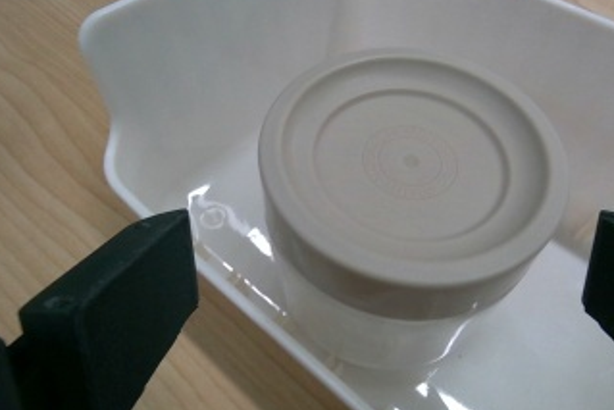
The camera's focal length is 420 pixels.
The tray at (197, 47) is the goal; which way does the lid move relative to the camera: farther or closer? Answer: Farther.
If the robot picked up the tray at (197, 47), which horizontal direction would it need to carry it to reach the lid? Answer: Right.
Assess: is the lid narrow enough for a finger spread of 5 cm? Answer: No.
